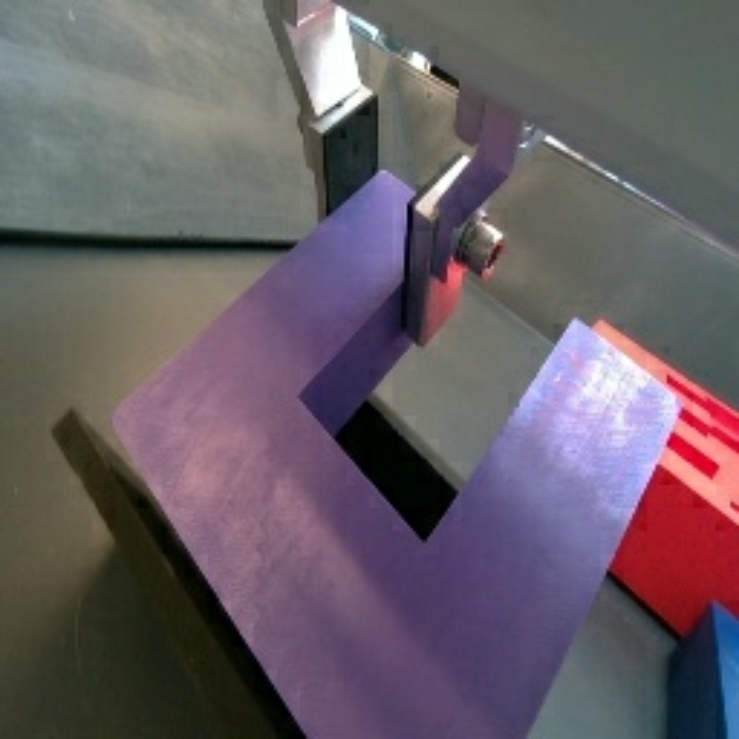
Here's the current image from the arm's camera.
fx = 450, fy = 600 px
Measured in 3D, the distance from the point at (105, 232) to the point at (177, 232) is 46 mm.
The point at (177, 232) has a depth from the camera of 292 mm.
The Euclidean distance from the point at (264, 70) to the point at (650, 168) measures 379 mm.
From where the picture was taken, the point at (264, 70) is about 389 mm away.
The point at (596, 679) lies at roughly 181 mm from the camera.
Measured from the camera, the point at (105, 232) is 256 mm away.
